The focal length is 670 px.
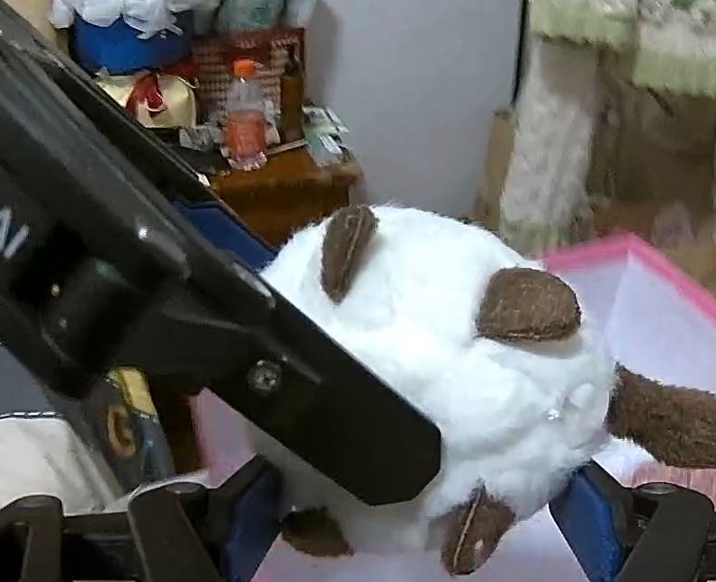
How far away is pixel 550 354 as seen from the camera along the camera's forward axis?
0.116m

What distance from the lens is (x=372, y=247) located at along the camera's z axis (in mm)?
123

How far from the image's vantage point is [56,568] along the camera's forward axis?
7.7 cm

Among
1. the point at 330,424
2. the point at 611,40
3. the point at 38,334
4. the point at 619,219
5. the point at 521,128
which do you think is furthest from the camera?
the point at 619,219

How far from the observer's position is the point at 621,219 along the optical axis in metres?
1.103

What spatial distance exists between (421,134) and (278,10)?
1.534ft

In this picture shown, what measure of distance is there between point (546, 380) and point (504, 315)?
14 mm

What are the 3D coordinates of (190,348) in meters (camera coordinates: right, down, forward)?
(-0.021, 0.007, 0.080)

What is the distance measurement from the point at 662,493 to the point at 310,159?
0.979 meters

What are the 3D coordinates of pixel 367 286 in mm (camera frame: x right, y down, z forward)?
(2, -1, 120)

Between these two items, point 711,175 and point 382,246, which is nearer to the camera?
point 382,246

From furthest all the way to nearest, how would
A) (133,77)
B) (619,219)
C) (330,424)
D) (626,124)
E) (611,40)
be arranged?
(626,124), (619,219), (133,77), (611,40), (330,424)

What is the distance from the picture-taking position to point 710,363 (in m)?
0.342

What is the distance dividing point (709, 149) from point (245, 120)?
87.3cm

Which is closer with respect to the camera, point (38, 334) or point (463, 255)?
point (38, 334)

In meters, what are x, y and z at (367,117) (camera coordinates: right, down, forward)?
(0.017, -0.367, 1.388)

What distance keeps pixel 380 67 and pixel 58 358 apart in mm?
1351

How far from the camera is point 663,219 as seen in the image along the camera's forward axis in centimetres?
105.5

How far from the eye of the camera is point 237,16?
1075 millimetres

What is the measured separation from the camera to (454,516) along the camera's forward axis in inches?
4.60

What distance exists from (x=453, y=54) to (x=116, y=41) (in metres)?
0.722

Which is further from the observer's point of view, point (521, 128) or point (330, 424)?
point (521, 128)

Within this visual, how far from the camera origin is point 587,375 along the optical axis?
0.388 feet
